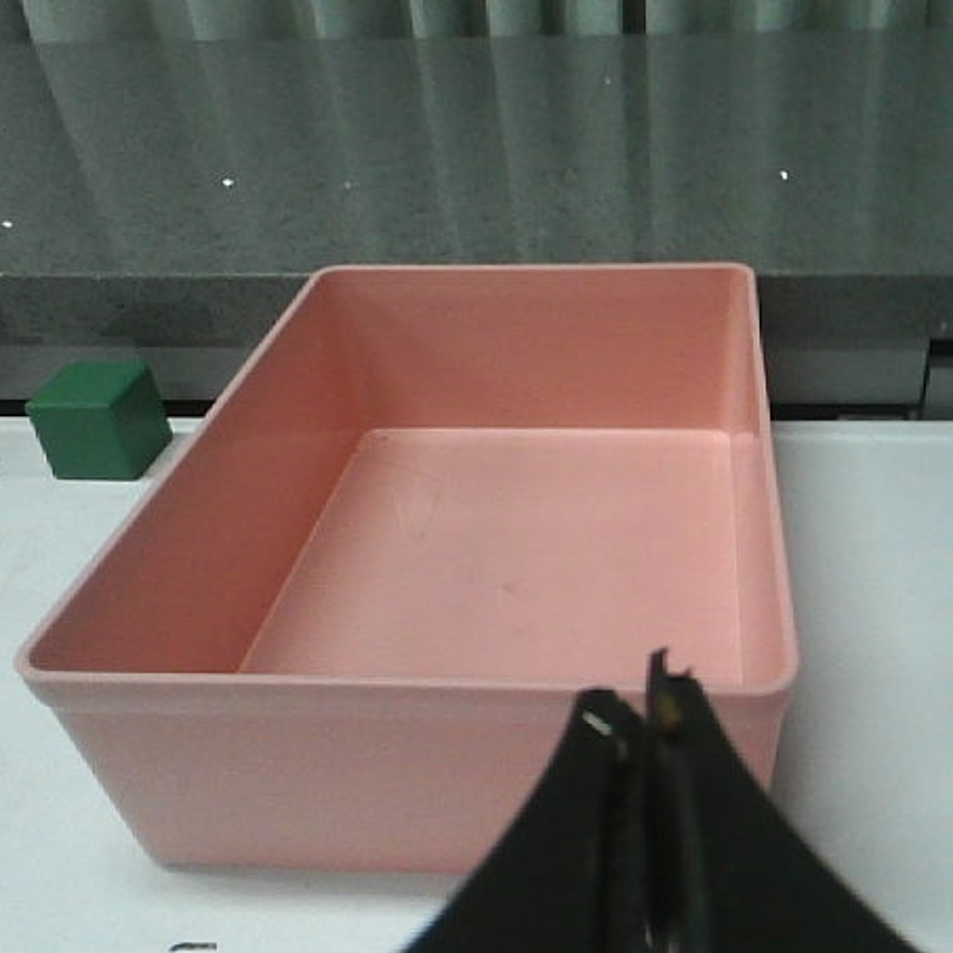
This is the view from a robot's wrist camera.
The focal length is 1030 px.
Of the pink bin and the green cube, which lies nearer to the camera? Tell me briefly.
The pink bin is in front.
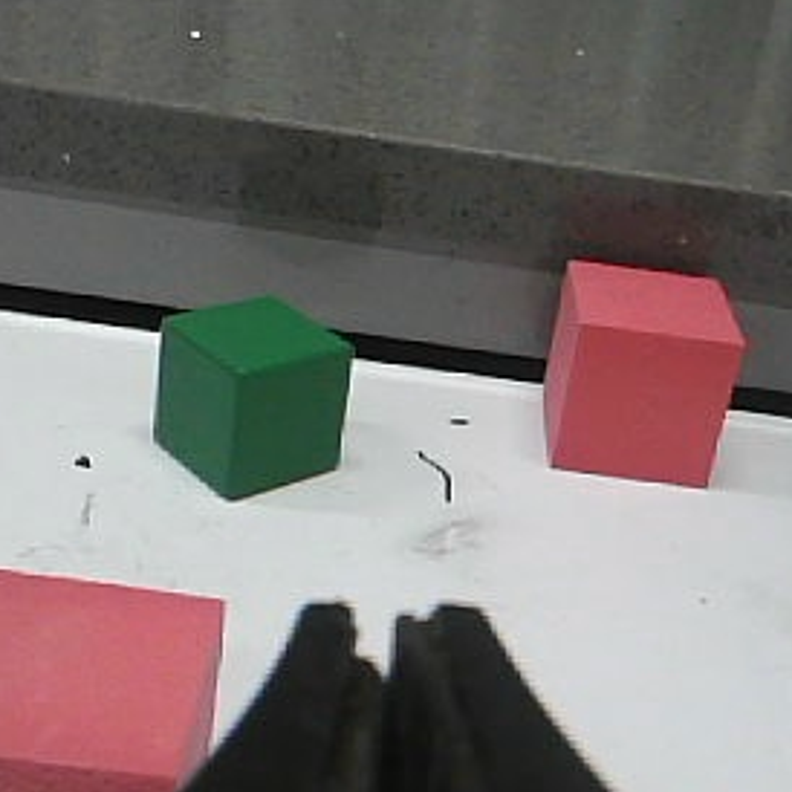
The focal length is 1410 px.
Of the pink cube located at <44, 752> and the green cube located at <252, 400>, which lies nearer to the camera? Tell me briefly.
The pink cube is in front.
